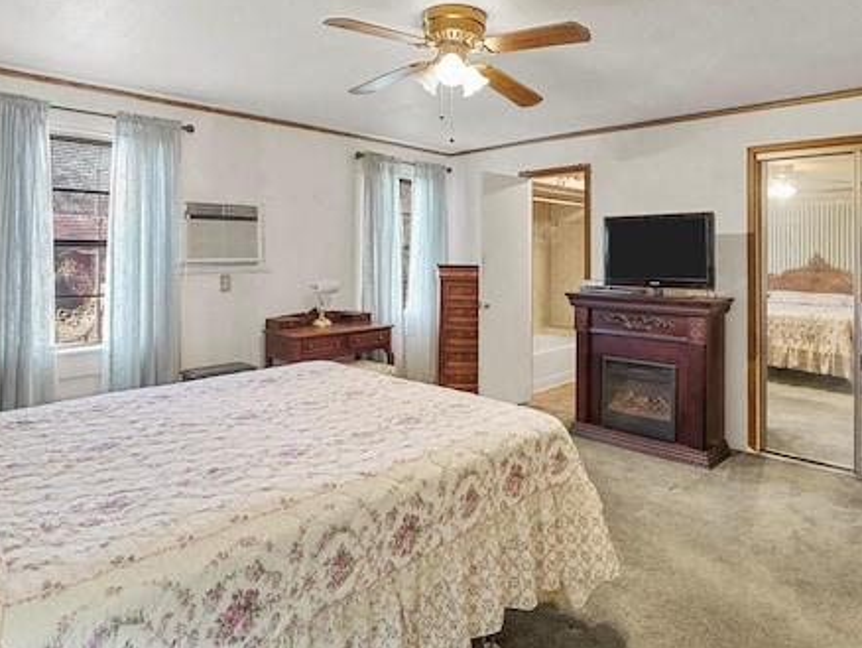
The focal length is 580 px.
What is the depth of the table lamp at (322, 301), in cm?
453.1
